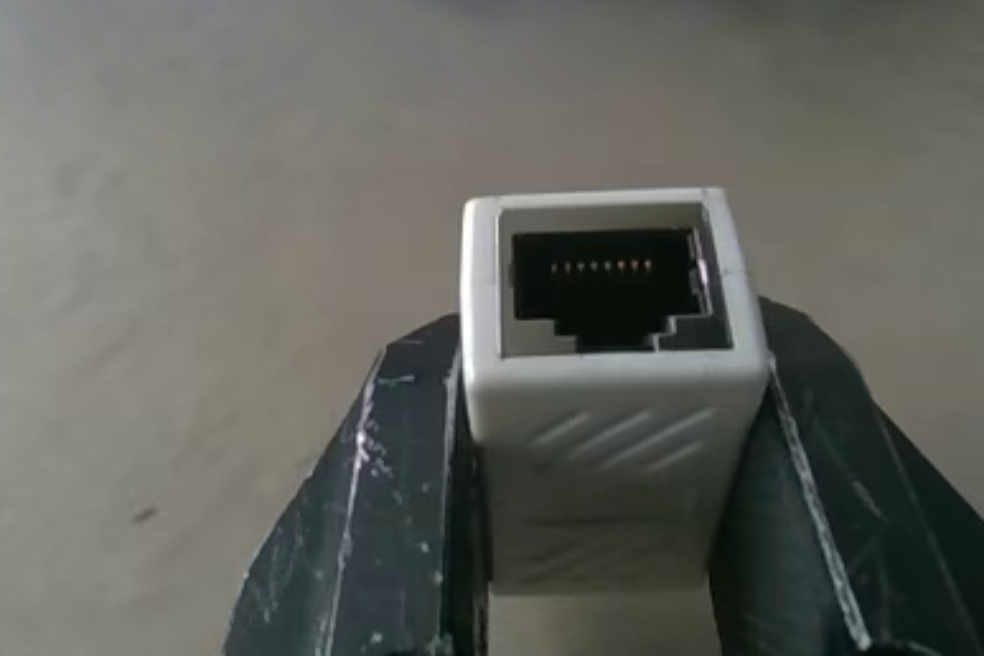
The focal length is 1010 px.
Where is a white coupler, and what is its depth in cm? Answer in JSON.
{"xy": [606, 359], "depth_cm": 7.0}
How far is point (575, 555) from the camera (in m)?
0.08
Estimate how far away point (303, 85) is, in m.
0.15
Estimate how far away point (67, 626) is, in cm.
9.5
